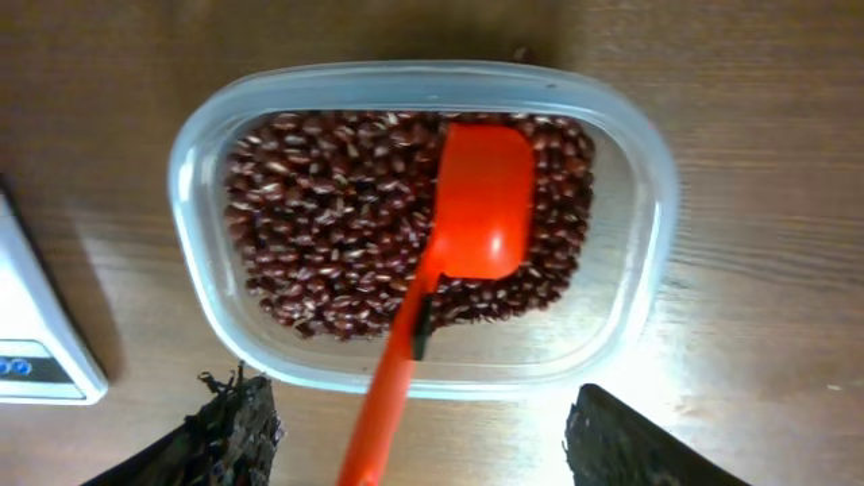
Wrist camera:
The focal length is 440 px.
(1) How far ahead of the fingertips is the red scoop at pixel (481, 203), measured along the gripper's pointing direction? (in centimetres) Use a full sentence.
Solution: The red scoop at pixel (481, 203) lies ahead of the gripper tips, along the gripper axis, by 6.4 cm.
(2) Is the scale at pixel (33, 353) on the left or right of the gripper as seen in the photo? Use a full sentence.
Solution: Measured against the claw, the scale at pixel (33, 353) lies left.
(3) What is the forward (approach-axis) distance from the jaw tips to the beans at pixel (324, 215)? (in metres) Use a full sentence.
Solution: For the fingertips to be even with the beans at pixel (324, 215), the arm must advance 0.075 m.
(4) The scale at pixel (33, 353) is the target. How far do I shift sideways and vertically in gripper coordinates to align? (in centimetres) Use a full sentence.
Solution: The in-plane displacement from the gripper axis to the scale at pixel (33, 353) amounts to 23.6 cm left and 9.6 cm down.
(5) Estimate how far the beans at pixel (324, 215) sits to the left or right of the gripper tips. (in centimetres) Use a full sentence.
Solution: The lateral shift required before the jaws line up with the beans at pixel (324, 215) is 3.8 cm left.
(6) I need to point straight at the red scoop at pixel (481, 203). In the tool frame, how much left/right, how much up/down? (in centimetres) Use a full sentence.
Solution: The alignment correction needed for the red scoop at pixel (481, 203) in the tool frame is 1.7 cm right and 2.3 cm up.
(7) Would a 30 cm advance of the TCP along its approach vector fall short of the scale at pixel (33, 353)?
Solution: no
